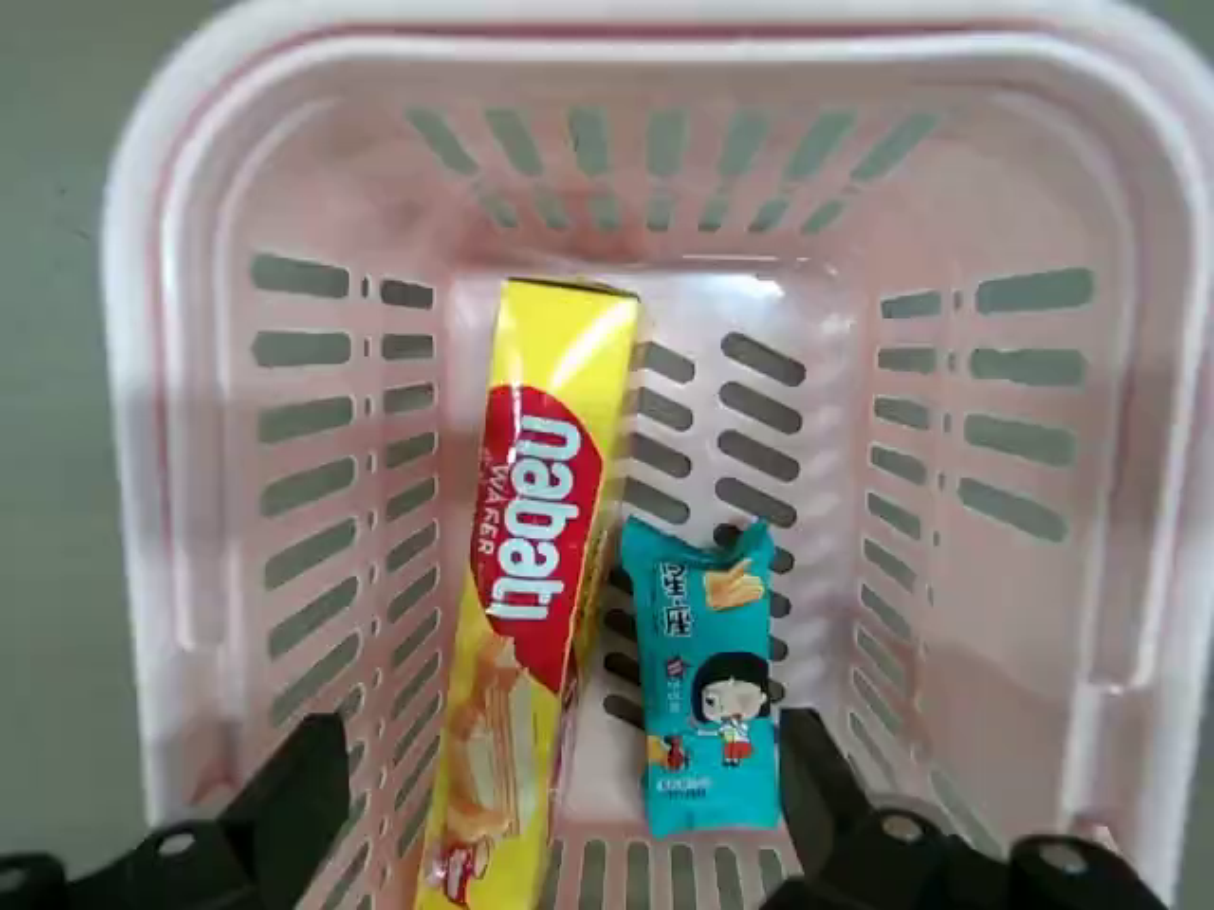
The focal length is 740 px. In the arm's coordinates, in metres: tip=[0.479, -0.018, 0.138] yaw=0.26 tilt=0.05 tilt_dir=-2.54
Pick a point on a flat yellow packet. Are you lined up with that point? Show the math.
Flat yellow packet: pixel (524, 626)
Spot straight below the gripper: (589, 619)
Gap right in the image ~ -0.016 m
Gap up in the image ~ 0.004 m
Image right, in the arm's axes = (cos(yaw), sin(yaw)) = (cos(0.26), sin(0.26)) = (0.966, 0.257)
Image up, in the arm's axes = (-sin(yaw), cos(yaw)) = (-0.257, 0.966)
Move = gap right * image right + gap up * image up = -0.016 * (0.966, 0.257) + 0.004 * (-0.257, 0.966) = (-0.016, 0.000) m
Goal = tip + move = (0.479, -0.018) + (-0.016, 0.000) = (0.463, -0.018) m
Distance to move = sqrt((-0.016)**2 + 0.000**2) = 0.016 m
Lined up (within 0.02 m)? 0.016 < 0.02, so yes
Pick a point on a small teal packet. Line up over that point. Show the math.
Small teal packet: pixel (706, 677)
Spot straight below the gripper: (589, 619)
Gap right in the image ~ 0.038 m
Gap up in the image ~ -0.037 m
Image right, in the arm's axes = (cos(yaw), sin(yaw)) = (cos(0.26), sin(0.26)) = (0.966, 0.257)
Image up, in the arm's axes = (-sin(yaw), cos(yaw)) = (-0.257, 0.966)
Move = gap right * image right + gap up * image up = 0.038 * (0.966, 0.257) + (-0.037) * (-0.257, 0.966) = (0.046, -0.026) m
Goal = tip + move = (0.479, -0.018) + (0.046, -0.026) = (0.525, -0.044) m
Distance to move = sqrt(0.046**2 + (-0.026)**2) = 0.053 m
Lined up before the move (within 0.02 m)? 0.053 >= 0.02, so no
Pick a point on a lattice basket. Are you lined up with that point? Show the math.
Lattice basket: pixel (226, 112)
Spot straight below the gripper: (589, 619)
Gap right in the image ~ -0.056 m
Gap up in the image ~ 0.117 m
Image right, in the arm's axes = (cos(yaw), sin(yaw)) = (cos(0.26), sin(0.26)) = (0.966, 0.257)
Image up, in the arm's axes = (-sin(yaw), cos(yaw)) = (-0.257, 0.966)
Move = gap right * image right + gap up * image up = -0.056 * (0.966, 0.257) + 0.117 * (-0.257, 0.966) = (-0.084, 0.099) m
Goal = tip + move = (0.479, -0.018) + (-0.084, 0.099) = (0.395, 0.081) m
Distance to move = sqrt((-0.084)**2 + 0.099**2) = 0.130 m
Lined up (within 0.02 m)? 0.130 >= 0.02, so no
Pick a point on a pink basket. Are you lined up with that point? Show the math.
Pink basket: pixel (171, 382)
Spot straight below the gripper: (589, 619)
Gap right in the image ~ -0.070 m
Gap up in the image ~ 0.071 m
Image right, in the arm's axes = (cos(yaw), sin(yaw)) = (cos(0.26), sin(0.26)) = (0.966, 0.257)
Image up, in the arm's axes = (-sin(yaw), cos(yaw)) = (-0.257, 0.966)
Move = gap right * image right + gap up * image up = -0.070 * (0.966, 0.257) + 0.071 * (-0.257, 0.966) = (-0.086, 0.051) m
Goal = tip + move = (0.479, -0.018) + (-0.086, 0.051) = (0.393, 0.033) m
Distance to move = sqrt((-0.086)**2 + 0.051**2) = 0.100 m
Lined up (within 0.02 m)? 0.100 >= 0.02, so no
